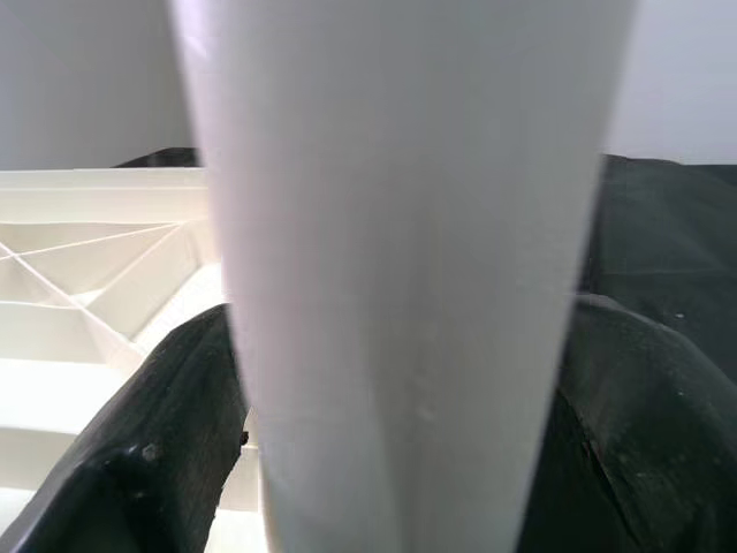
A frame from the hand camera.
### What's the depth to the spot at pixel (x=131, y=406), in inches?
The camera depth at the spot at pixel (x=131, y=406) is 2.4 in.

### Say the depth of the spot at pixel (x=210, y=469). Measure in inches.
The distance between the lens and the spot at pixel (x=210, y=469) is 2.5 in.

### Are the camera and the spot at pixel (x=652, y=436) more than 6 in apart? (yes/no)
no

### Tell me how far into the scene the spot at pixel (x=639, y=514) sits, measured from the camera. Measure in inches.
The spot at pixel (x=639, y=514) appears at a camera distance of 2.5 in.

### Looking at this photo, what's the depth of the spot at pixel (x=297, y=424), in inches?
The distance between the lens and the spot at pixel (x=297, y=424) is 2.6 in.

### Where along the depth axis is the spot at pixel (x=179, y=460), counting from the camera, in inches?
The distance between the lens and the spot at pixel (x=179, y=460) is 2.3 in.

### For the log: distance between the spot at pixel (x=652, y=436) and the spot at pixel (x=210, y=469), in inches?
The distance from the spot at pixel (x=652, y=436) to the spot at pixel (x=210, y=469) is 2.4 in.

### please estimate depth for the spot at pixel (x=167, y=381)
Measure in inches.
Seen from the camera, the spot at pixel (x=167, y=381) lies at a depth of 2.6 in.

